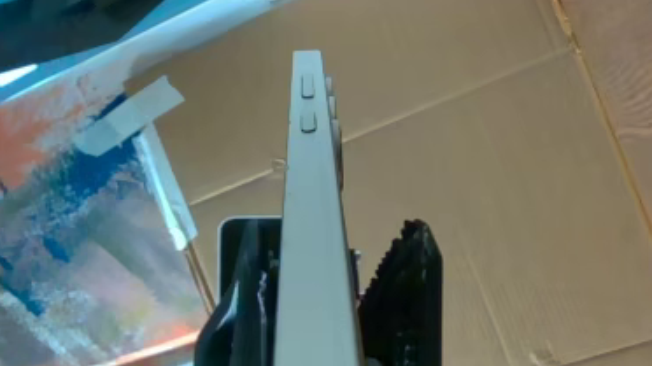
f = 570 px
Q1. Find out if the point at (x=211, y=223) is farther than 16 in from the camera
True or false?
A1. true

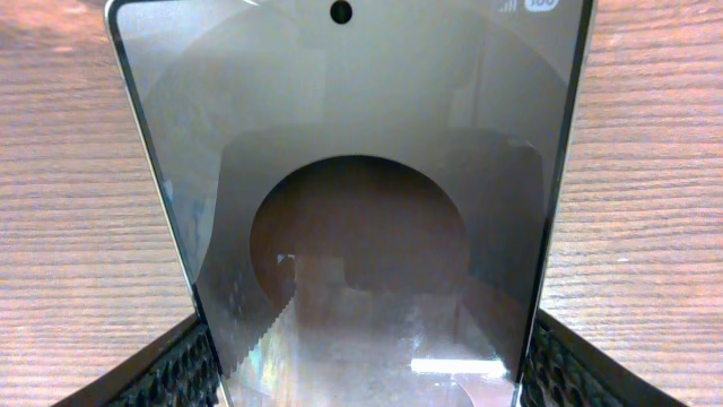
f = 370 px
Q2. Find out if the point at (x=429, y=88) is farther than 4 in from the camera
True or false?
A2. false

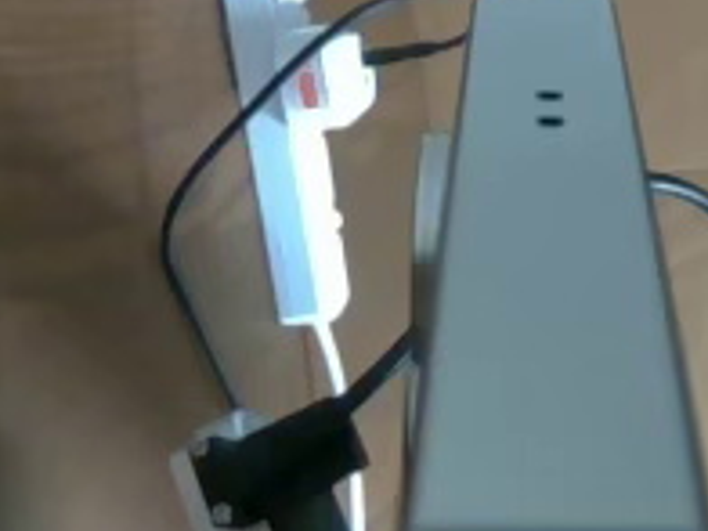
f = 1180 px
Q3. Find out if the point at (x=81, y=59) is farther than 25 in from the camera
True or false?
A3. false

